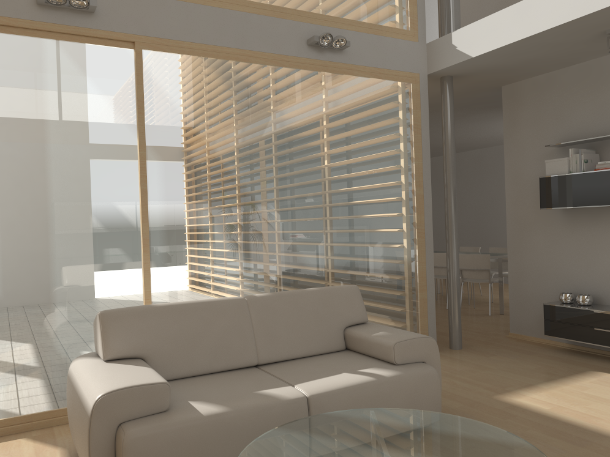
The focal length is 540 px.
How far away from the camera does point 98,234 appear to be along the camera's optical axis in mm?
3794

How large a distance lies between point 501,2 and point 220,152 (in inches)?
145

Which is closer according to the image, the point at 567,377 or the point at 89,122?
the point at 89,122

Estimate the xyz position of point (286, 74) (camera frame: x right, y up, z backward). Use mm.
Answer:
(-150, 1283, -4514)

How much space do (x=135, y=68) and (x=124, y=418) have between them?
2520 mm

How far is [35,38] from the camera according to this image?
11.8 feet

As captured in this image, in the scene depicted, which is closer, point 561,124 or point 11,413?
point 11,413

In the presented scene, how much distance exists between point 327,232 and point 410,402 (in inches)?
75.1

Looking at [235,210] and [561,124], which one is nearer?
[235,210]

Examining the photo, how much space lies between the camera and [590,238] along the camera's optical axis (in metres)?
5.04

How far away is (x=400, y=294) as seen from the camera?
5.08 m

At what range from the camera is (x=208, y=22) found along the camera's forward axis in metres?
4.18

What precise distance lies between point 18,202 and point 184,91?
4.60ft

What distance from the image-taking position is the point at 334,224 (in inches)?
186

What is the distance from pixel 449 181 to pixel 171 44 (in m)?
2.90

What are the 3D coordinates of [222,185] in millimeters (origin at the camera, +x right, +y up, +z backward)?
(-645, 338, -4219)

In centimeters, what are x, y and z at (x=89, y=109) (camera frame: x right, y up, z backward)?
(-150, 83, -377)

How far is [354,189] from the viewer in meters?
4.84

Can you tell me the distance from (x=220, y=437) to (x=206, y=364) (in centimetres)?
68

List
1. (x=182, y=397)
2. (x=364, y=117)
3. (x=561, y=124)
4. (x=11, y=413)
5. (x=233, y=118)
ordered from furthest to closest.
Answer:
1. (x=561, y=124)
2. (x=364, y=117)
3. (x=233, y=118)
4. (x=11, y=413)
5. (x=182, y=397)

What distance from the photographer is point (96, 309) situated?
149 inches

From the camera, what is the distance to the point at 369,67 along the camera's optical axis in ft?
16.2

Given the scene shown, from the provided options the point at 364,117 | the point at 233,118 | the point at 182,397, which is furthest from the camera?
the point at 364,117
